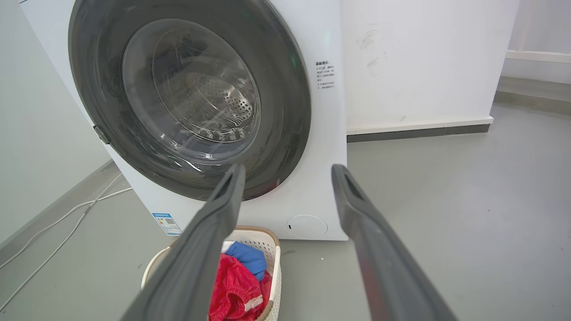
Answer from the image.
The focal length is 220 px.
I want to know how far the point at (517, 62) is from the door at pixel (285, 111).
Answer:
1620 millimetres
Determine the distance from the point at (161, 151) to the point at (482, 113).
Answer:
1264 millimetres
Check: the point at (517, 62) nearer than 2800 millimetres to camera? Return a boolean.
Answer:
True
